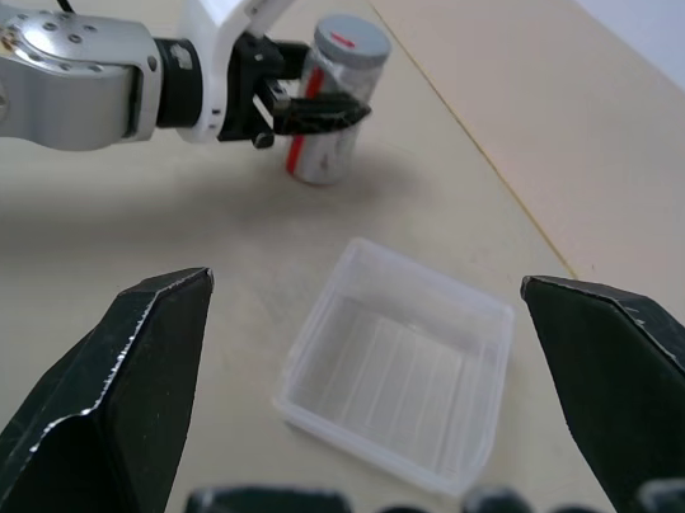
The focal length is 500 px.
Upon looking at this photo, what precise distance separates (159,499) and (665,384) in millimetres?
70

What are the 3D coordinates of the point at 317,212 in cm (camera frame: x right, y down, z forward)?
(-1.9, -3.1, 35.6)

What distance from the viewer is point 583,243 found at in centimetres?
40.9

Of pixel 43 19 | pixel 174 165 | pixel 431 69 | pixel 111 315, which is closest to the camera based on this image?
pixel 111 315

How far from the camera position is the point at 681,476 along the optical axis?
0.212 ft

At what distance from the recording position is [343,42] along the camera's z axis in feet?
0.982

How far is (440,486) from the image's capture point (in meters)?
0.249

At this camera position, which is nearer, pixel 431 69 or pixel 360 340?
pixel 360 340

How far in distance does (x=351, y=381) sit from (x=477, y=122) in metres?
0.317

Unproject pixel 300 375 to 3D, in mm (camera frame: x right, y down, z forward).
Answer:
(-23, 64, 275)

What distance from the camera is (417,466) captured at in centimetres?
25.3

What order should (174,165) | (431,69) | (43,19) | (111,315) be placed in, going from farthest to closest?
(431,69), (174,165), (43,19), (111,315)

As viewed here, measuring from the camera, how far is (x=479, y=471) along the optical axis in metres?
0.259

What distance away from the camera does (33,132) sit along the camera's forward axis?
23.3 cm

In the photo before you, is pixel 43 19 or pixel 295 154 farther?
pixel 295 154

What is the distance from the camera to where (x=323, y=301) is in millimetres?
309

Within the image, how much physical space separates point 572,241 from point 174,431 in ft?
1.281

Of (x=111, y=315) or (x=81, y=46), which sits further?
(x=81, y=46)

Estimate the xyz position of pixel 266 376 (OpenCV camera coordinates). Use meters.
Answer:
(-0.041, 0.064, 0.269)

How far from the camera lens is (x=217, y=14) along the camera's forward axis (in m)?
0.243

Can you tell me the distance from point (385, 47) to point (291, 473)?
0.251 meters

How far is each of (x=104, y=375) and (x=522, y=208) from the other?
0.404 m

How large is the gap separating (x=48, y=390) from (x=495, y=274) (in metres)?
0.331
